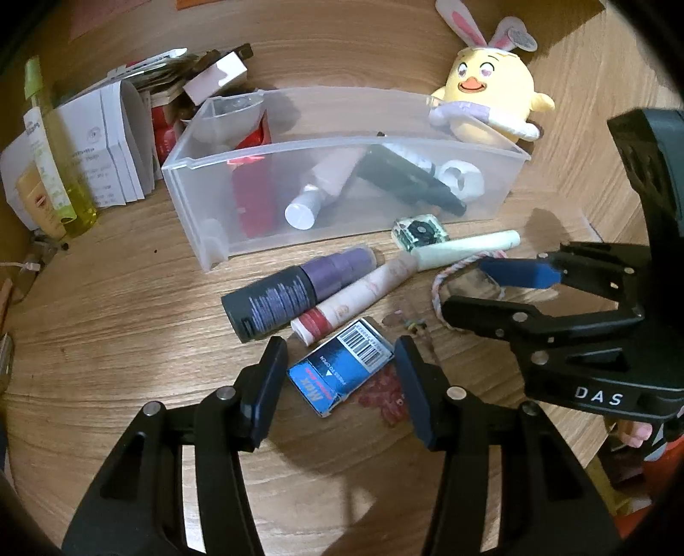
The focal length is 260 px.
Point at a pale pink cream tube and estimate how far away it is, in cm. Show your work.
Position in the image: (338, 309)
Endpoints: (349, 286), (364, 310)
Size in the image = √((364 − 349)² + (310 − 286)²) = 28 px
Actual size ≈ 1.5 cm
Depth = focal length × actual size / size in the image = 260 × 1.5 / 28 = 13.9 cm
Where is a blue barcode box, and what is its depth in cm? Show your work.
Position in the image: (347, 359)
Endpoints: (323, 343), (360, 385)
Size in the image = √((360 − 323)² + (385 − 343)²) = 56 px
Actual size ≈ 2.7 cm
Depth = focal length × actual size / size in the image = 260 × 2.7 / 56 = 12.5 cm
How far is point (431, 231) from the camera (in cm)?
17.9
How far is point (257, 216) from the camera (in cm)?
14.6
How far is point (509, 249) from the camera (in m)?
0.194
